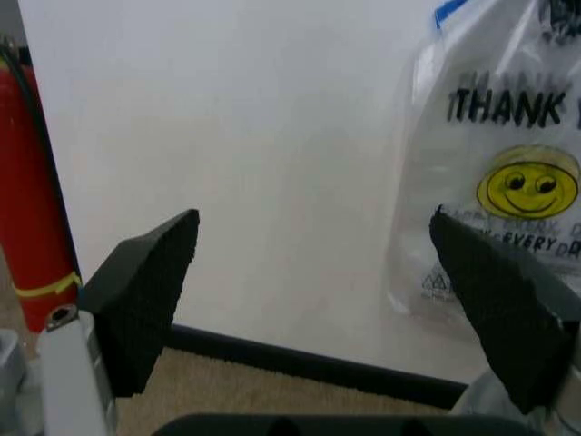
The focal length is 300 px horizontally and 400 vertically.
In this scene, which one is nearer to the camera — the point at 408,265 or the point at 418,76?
the point at 418,76

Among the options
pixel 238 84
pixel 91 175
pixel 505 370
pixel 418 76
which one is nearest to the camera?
pixel 505 370

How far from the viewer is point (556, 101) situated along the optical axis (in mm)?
369

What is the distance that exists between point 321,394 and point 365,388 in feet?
0.296

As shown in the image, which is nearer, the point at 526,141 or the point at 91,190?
the point at 526,141

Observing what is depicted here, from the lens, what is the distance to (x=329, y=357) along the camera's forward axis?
60.0cm

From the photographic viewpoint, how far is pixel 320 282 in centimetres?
54.8

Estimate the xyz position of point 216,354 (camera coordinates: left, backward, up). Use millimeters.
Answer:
(155, -638, -220)

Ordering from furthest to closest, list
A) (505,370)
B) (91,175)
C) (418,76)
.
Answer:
(91,175) → (418,76) → (505,370)

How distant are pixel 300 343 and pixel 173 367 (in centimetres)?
27.3

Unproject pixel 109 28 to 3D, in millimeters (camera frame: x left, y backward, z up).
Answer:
(282, -463, 226)

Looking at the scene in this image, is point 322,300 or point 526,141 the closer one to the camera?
point 526,141

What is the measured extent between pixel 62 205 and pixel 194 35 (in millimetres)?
397

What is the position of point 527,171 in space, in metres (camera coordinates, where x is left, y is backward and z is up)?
(-0.327, -0.399, 0.049)

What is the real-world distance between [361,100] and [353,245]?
0.602 ft

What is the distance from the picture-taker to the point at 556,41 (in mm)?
352

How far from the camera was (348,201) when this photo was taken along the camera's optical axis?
1.612ft

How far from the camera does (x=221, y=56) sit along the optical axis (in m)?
0.450

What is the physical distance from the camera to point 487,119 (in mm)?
394

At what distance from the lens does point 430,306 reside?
465 millimetres

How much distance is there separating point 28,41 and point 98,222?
25.3 centimetres

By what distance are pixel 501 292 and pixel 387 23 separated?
39.0 centimetres

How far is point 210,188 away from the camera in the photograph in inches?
20.59
